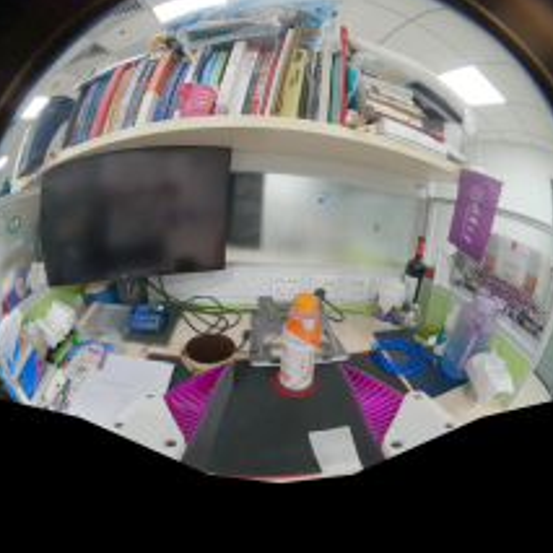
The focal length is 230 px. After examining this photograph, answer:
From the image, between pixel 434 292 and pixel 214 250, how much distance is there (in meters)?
0.618

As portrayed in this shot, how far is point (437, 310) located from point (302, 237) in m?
0.458

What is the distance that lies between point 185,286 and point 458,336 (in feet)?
2.468

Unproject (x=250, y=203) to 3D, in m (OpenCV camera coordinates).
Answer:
(-0.072, -0.201, 0.603)

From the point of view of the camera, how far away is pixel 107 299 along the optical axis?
53.9 centimetres

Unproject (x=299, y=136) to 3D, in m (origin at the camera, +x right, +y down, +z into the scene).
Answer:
(0.043, -0.267, 0.371)

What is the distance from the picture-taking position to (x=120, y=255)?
466mm

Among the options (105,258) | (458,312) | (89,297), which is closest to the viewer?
(458,312)

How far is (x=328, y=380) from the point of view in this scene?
1.432ft

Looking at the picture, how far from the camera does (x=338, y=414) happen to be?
350 millimetres

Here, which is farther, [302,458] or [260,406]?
[260,406]

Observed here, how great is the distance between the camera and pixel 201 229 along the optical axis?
0.536m

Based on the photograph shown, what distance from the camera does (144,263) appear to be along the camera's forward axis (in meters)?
0.502

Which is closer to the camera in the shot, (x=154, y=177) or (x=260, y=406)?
(x=260, y=406)

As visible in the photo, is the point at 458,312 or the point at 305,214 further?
the point at 305,214

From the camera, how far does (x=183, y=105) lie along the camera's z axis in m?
0.298

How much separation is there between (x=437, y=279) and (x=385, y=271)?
197mm

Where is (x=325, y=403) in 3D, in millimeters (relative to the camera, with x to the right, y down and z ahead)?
(93, 242, 376)

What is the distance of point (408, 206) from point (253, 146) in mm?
524

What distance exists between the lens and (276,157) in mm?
558

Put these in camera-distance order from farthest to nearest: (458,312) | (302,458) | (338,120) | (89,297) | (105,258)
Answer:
(89,297) → (105,258) → (458,312) → (338,120) → (302,458)

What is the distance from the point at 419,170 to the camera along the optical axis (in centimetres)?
45.0

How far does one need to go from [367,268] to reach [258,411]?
544 mm
